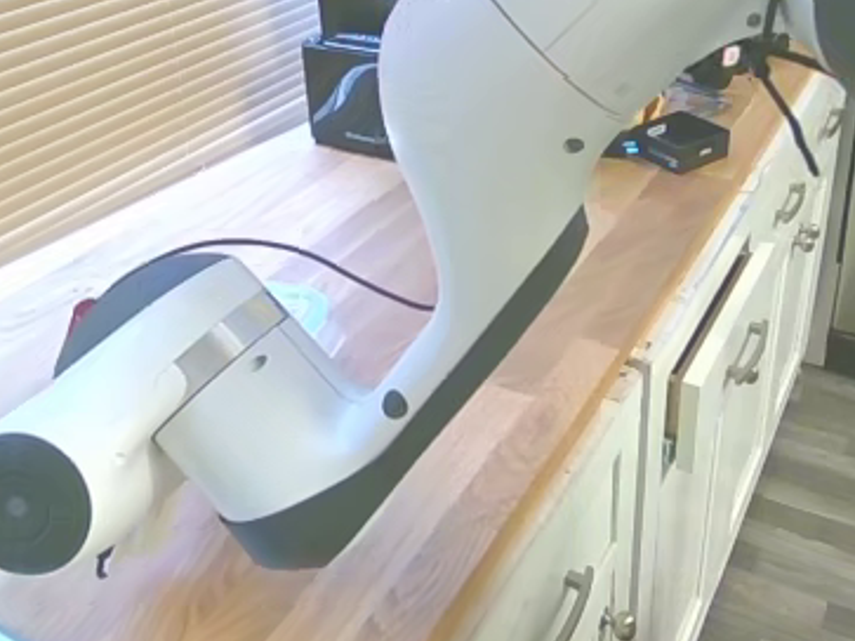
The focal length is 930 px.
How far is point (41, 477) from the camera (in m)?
0.424
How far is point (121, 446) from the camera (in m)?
0.438
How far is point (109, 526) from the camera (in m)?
0.439
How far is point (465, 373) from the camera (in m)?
0.419
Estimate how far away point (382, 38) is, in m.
0.384
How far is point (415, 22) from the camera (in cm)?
36.6
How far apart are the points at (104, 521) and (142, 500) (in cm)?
3.9
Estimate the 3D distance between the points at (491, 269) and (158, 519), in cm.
38.8
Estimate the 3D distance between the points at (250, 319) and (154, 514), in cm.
24.3
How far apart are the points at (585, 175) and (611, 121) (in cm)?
3.2
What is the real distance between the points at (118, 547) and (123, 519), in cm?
17.2
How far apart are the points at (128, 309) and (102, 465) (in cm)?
7.6
